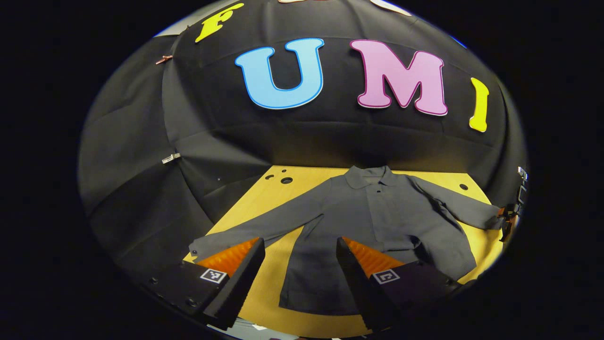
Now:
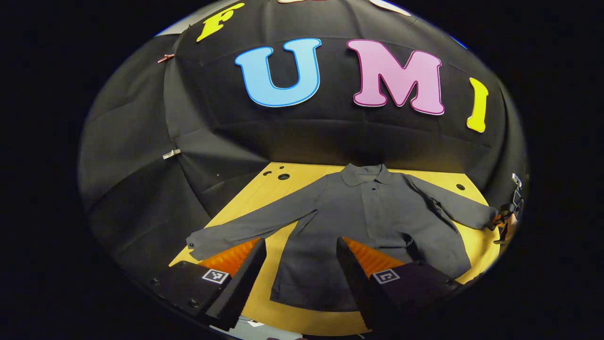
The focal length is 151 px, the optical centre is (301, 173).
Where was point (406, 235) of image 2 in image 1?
[414, 237]
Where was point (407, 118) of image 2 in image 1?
[411, 119]
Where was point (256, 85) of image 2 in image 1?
[258, 87]
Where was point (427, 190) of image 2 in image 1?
[431, 190]
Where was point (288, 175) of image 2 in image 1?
[291, 179]
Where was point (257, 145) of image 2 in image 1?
[258, 148]
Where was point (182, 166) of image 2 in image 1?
[182, 170]
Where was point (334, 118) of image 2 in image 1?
[338, 120]
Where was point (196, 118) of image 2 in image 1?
[195, 121]
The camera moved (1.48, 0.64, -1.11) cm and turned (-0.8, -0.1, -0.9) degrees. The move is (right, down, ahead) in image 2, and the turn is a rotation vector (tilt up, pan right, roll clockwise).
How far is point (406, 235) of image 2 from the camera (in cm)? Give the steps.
Match in image 1: (414, 237)
Lens distortion: too large to triangulate
Estimated depth ≈ 26.8 cm
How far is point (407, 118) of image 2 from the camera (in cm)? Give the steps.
Match in image 1: (411, 119)
Lens distortion: too large to triangulate
Estimated depth ≈ 40.8 cm
